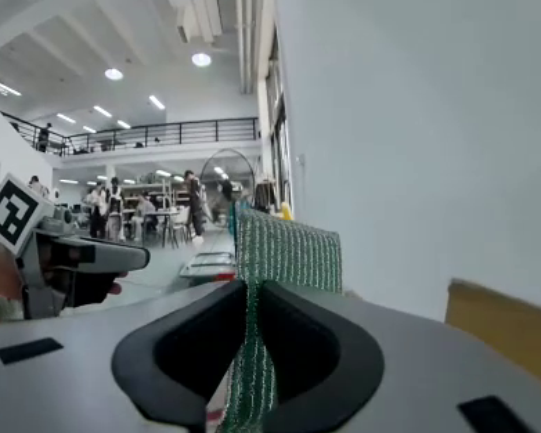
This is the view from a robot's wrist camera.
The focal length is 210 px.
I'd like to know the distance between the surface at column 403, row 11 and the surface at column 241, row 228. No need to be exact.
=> About 76 cm.
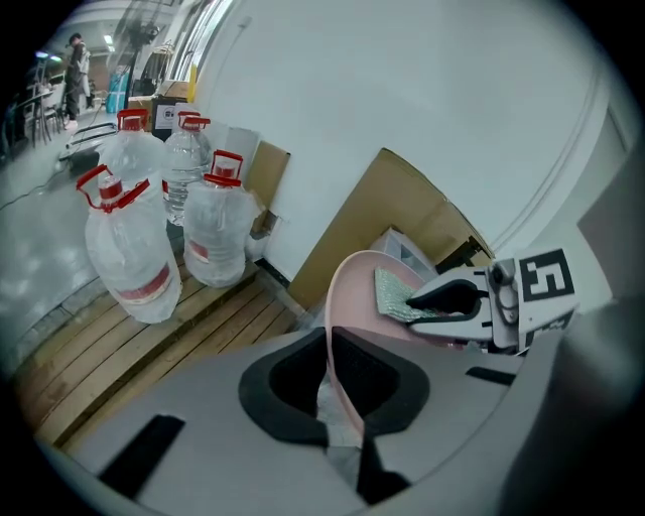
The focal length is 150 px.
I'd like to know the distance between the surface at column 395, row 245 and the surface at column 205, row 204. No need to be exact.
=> About 59 cm.
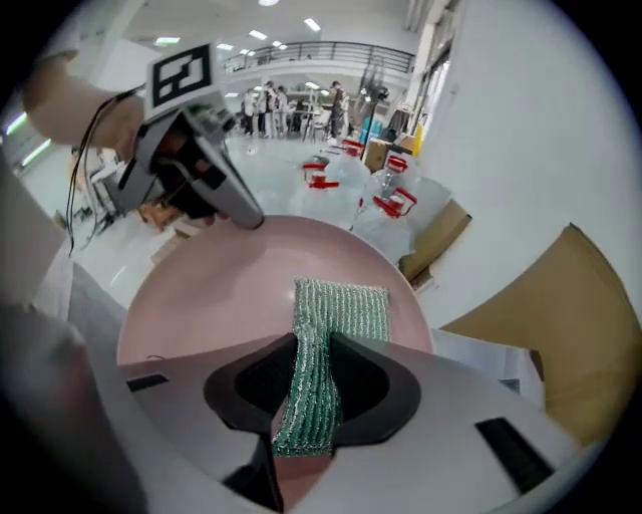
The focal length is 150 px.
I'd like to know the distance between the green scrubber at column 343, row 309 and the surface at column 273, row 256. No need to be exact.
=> About 10 cm.
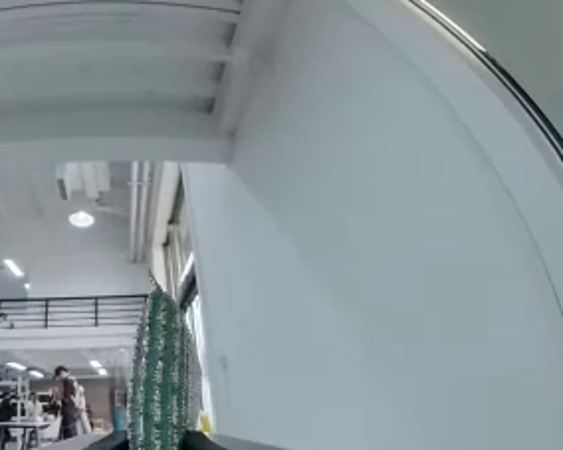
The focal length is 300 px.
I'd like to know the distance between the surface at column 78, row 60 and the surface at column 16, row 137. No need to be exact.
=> About 57 cm.
